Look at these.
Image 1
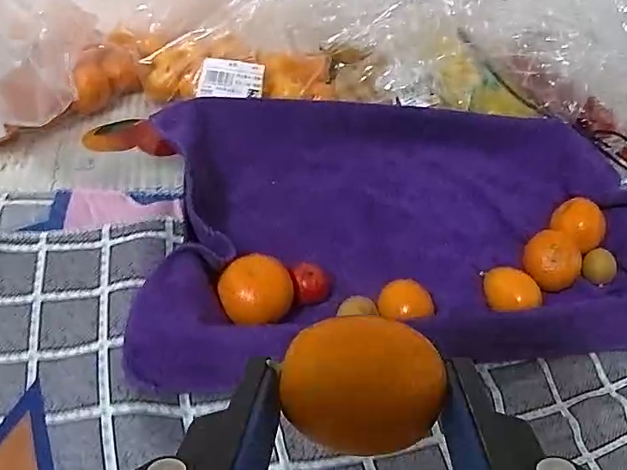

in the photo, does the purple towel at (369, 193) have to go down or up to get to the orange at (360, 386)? down
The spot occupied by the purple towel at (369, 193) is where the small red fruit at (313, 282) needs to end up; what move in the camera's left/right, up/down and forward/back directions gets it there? right: 0.033 m, then up: 0.057 m, then forward: 0.089 m
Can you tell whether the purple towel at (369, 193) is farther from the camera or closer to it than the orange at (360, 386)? farther
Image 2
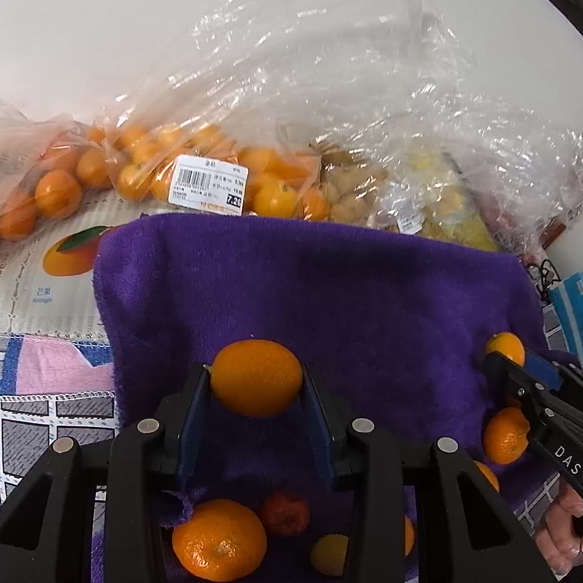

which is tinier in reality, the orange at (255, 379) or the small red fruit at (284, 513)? the small red fruit
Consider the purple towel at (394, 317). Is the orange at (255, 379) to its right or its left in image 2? left
